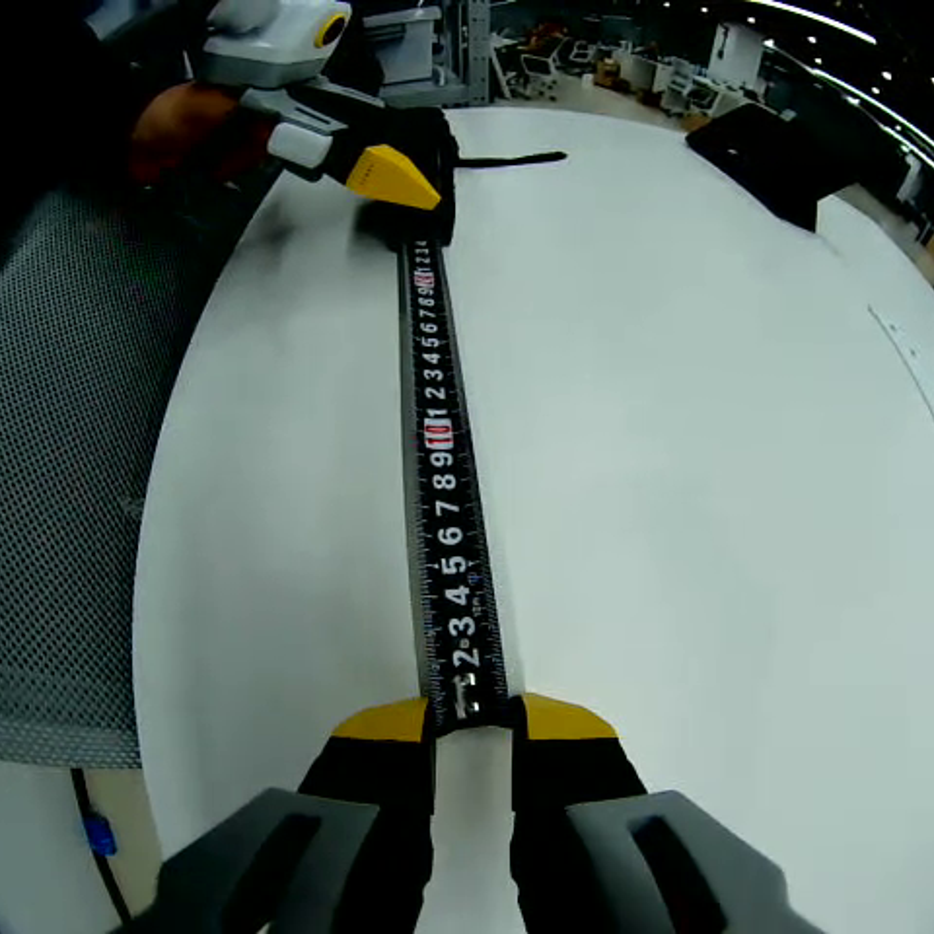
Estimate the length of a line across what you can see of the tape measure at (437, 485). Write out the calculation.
True size ~ 2.3 cm
Opposite edges: (407, 490), (474, 481)
Size in pixels = sqrt((474 - 407)**2 + (490 - 481)**2) = 68 px
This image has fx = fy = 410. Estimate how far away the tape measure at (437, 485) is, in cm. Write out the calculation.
Distance from the camera = focal length * true size / size in pixels = 410 * 2.3 / 68 = 13.9 cm
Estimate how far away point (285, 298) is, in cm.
19.9
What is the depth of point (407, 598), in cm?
13.7
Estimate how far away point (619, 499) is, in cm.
15.0
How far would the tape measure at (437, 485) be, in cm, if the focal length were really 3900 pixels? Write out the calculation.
Distance from the camera = focal length * true size / size in pixels = 3900 * 2.3 / 68 = 131.9 cm
